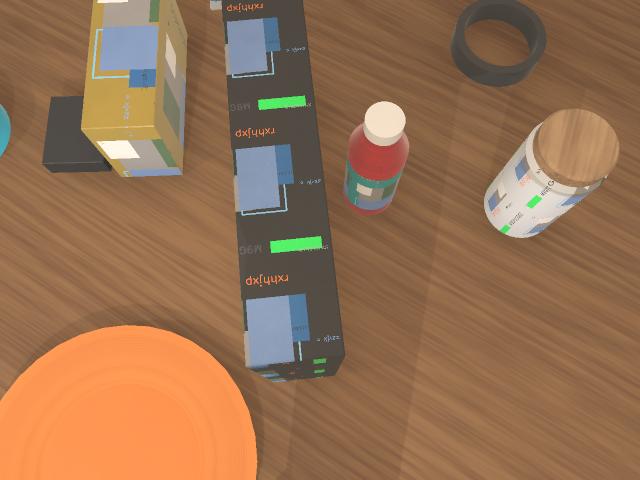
Query: whats closer to the camera the box located at x=280, y=194 or the point at x=533, y=188
Result: The box located at x=280, y=194
Query: What distance separates the point at x=374, y=348 from the camera? Round it. Say it as you would aloud.
Result: Forty-nine centimetres
Query: nearer the camera? the point at x=157, y=355 or the point at x=585, y=173
Result: The point at x=585, y=173
Query: Which object lies further away from the lens, the point at x=292, y=199 or the bottle located at x=375, y=159?
Result: The bottle located at x=375, y=159
Query: Compute the depth of the point at x=263, y=32 in camera coordinates. Round it. Say it as you would aloud.
Result: Thirty-five centimetres
Query: Can you tell how far the point at x=450, y=199 is from the camera? Round it. Say it as you would aloud.
Result: Fifty-three centimetres
Query: Please give distance of the box located at x=280, y=194 from the point at x=263, y=32. Round it. Say it as you would aloud.
Result: Eleven centimetres
